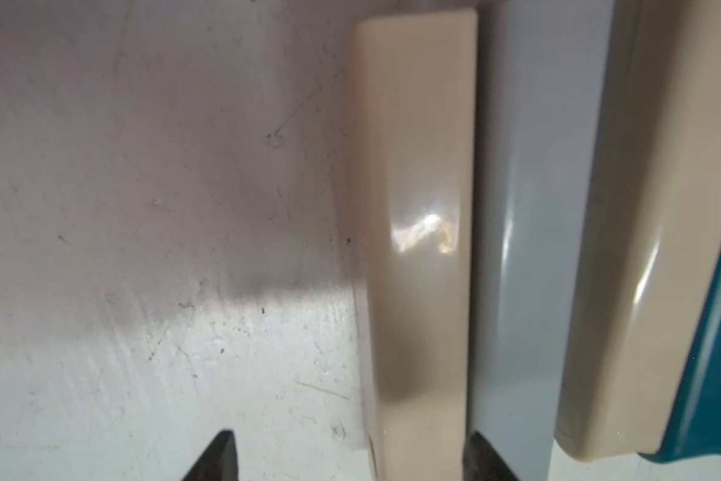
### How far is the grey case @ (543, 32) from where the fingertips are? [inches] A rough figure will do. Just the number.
4

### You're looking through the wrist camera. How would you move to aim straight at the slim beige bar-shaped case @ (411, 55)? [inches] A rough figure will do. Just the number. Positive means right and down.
1, -3

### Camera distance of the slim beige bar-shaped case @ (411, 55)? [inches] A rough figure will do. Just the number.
3

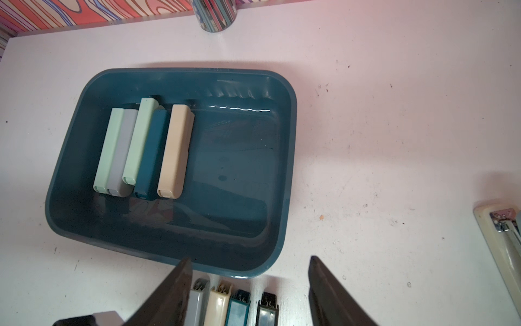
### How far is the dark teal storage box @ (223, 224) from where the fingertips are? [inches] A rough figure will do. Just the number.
8

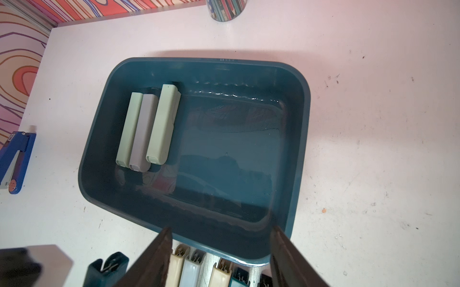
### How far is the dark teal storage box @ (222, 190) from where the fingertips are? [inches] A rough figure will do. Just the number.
7

